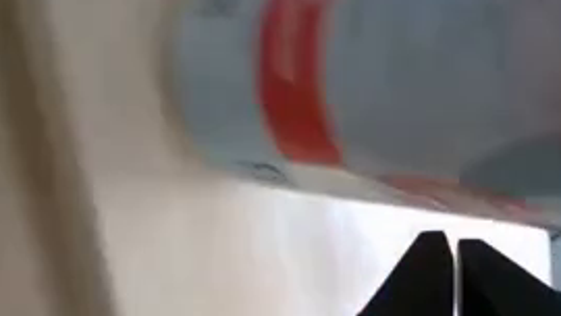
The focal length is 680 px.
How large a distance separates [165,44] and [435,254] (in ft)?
0.281

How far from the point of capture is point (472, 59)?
9.5 centimetres

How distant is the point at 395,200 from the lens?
124 mm

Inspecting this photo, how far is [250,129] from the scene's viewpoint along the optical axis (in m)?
0.138

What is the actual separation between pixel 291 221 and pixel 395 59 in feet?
0.285

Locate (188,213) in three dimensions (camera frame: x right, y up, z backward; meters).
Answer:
(-0.020, -0.013, -0.162)

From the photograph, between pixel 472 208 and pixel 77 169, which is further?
pixel 77 169

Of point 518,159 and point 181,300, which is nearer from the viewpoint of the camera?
point 518,159

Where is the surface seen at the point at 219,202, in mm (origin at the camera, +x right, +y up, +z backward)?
(-14, -11, -167)

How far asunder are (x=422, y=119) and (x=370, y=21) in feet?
0.061

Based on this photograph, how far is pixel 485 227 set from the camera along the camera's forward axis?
25.4 cm

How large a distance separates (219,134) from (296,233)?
4.9 cm

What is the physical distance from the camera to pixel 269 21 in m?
0.128

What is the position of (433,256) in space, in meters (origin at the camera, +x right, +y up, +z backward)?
(0.021, -0.014, -0.092)

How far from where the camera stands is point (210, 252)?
0.549 ft

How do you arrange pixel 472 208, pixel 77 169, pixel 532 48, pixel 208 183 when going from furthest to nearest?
pixel 208 183
pixel 77 169
pixel 472 208
pixel 532 48

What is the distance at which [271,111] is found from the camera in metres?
0.130

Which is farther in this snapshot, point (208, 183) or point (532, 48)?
point (208, 183)

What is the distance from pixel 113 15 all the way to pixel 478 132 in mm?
83

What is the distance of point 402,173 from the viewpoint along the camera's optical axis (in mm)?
113

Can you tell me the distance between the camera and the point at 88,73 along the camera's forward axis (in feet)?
0.471

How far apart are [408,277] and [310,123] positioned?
0.149 feet

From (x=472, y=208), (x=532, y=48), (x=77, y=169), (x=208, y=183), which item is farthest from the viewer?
(x=208, y=183)
